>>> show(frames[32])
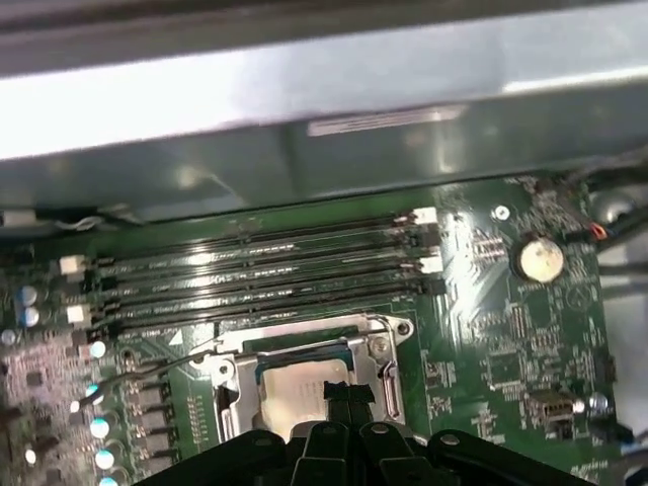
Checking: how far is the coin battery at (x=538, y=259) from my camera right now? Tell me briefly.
Around 181 mm.
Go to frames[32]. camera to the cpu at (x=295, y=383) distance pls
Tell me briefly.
Its depth is about 176 mm.
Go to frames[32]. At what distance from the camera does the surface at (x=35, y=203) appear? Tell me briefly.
Approximately 128 mm.
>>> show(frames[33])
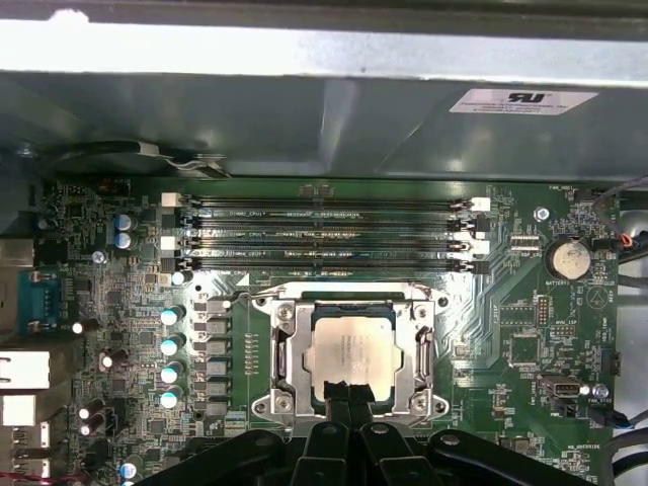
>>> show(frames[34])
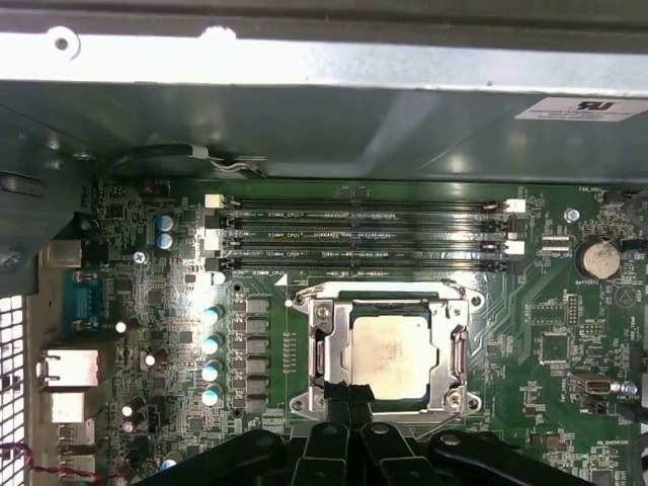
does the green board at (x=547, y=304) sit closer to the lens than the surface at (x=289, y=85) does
no
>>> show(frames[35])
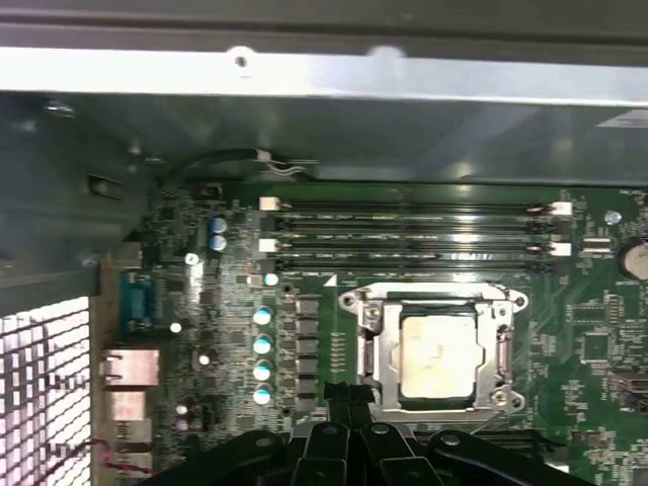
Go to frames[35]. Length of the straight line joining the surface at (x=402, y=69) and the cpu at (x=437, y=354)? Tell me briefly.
Around 176 mm, point to point.
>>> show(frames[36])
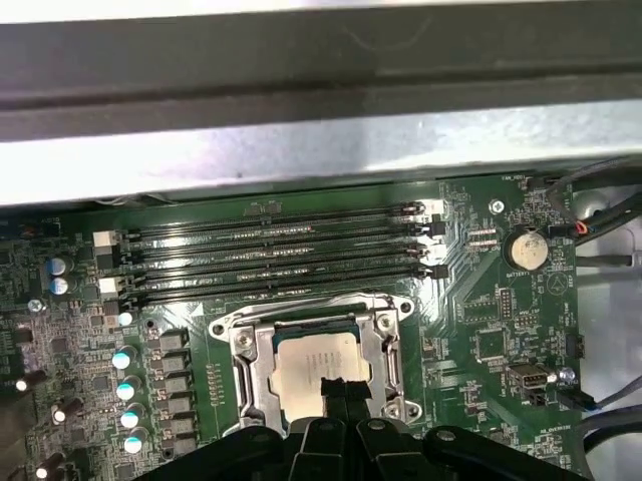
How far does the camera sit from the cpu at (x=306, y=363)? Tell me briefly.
About 194 mm.
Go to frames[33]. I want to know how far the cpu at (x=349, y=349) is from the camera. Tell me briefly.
About 203 mm from the camera.
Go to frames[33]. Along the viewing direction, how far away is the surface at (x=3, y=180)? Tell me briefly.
Its depth is about 147 mm.
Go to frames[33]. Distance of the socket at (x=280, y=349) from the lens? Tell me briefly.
I'd say 205 mm.
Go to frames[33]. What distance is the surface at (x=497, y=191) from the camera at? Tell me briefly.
Looks like 213 mm.
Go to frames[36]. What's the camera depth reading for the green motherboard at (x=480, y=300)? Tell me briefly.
It's roughly 210 mm from the lens.
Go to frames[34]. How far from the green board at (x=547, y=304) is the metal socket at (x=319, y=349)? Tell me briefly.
128 mm or so.
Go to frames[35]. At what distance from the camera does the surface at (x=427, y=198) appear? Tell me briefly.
217 mm, roughly.
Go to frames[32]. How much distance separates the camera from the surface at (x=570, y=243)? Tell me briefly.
I'd say 188 mm.
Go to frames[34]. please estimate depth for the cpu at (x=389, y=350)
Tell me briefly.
Estimated at 208 mm.
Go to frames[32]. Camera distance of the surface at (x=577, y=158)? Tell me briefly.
Estimated at 168 mm.
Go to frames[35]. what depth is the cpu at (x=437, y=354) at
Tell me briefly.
I'd say 212 mm.
